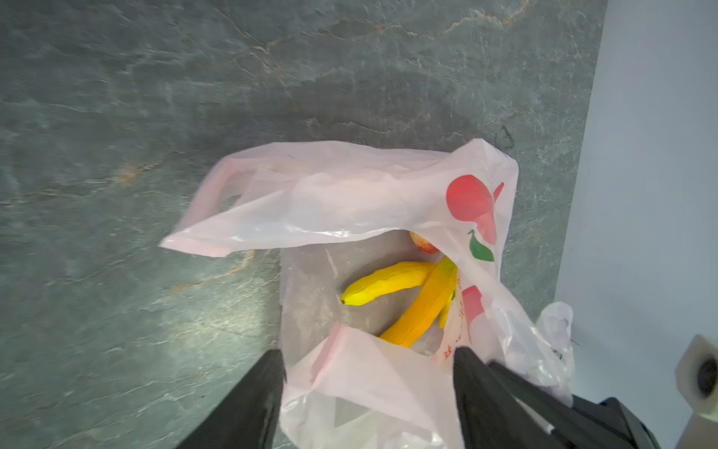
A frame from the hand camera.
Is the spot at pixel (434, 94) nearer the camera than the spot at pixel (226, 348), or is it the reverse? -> The spot at pixel (226, 348), I think.
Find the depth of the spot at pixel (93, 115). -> Approximately 0.186 m.
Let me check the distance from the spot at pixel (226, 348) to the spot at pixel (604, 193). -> About 0.670 m, straight-line.
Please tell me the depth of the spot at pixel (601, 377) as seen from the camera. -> It's roughly 0.528 m from the lens.
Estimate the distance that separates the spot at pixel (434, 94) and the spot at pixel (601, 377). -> It comes to 0.651 m.
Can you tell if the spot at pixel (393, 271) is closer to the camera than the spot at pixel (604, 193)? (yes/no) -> Yes.
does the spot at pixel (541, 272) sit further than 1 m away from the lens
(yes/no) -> No.
